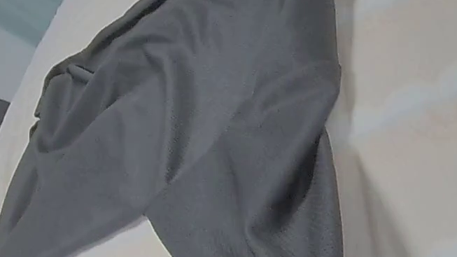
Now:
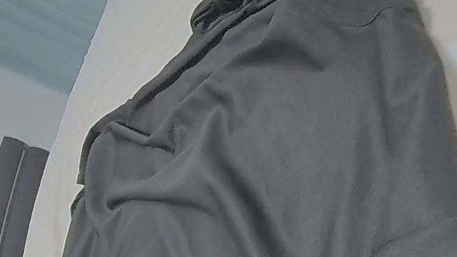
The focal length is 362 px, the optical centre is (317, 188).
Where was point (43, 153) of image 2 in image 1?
[5, 104]
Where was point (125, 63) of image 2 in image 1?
[93, 12]
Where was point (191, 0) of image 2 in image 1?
out of view
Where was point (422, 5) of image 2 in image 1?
out of view
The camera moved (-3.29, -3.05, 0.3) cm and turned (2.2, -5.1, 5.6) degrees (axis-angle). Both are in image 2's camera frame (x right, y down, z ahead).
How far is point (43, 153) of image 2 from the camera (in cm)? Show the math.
Same point in image 1: (5, 104)
Lens distortion: too large to triangulate
Depth ≈ 204.3 cm
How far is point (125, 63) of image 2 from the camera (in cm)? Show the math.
Same point in image 1: (93, 12)
Lens distortion: too large to triangulate
Depth ≈ 61.3 cm
